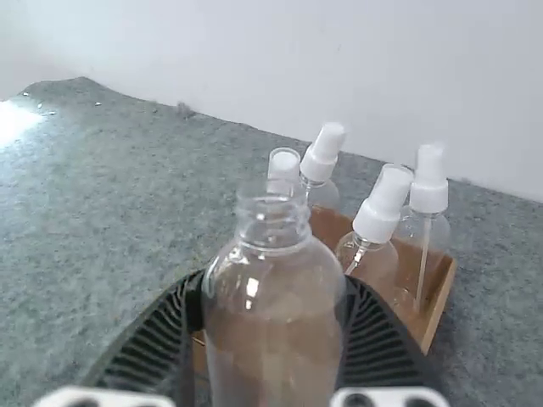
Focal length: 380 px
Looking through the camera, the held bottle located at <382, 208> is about 212 millimeters away.
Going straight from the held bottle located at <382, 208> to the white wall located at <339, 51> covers 283 millimeters.
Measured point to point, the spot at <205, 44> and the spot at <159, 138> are 140 millimeters apart.
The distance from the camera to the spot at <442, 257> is 282 millimeters.
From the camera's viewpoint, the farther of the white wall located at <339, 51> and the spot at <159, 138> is the spot at <159, 138>.
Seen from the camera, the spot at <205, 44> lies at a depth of 506 millimeters.
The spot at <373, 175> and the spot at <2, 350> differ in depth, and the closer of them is the spot at <2, 350>.
